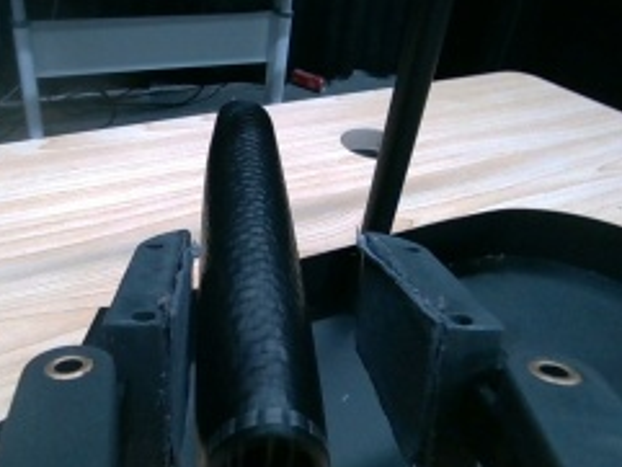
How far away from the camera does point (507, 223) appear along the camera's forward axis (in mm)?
302

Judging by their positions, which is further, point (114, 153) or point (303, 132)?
point (303, 132)

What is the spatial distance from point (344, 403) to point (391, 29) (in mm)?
2303

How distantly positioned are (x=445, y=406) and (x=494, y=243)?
24.0 cm

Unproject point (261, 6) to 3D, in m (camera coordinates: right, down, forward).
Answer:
(-0.168, -0.760, 1.889)

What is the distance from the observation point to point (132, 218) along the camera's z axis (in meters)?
0.301

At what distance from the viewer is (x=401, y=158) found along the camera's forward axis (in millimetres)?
217

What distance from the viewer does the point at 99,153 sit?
0.353 metres

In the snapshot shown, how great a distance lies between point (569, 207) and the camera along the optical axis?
1.243 feet

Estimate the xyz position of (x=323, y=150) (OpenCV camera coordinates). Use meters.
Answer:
(0.008, -0.058, 0.400)

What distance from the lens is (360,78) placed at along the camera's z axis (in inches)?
92.08

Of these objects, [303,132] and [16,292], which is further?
[303,132]

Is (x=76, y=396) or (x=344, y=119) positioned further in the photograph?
(x=344, y=119)

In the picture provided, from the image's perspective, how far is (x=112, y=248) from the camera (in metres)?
0.276

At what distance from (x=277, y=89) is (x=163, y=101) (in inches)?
19.72

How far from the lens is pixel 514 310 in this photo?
282 millimetres

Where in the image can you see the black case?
(256, 287)

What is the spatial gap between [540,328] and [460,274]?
1.72 inches
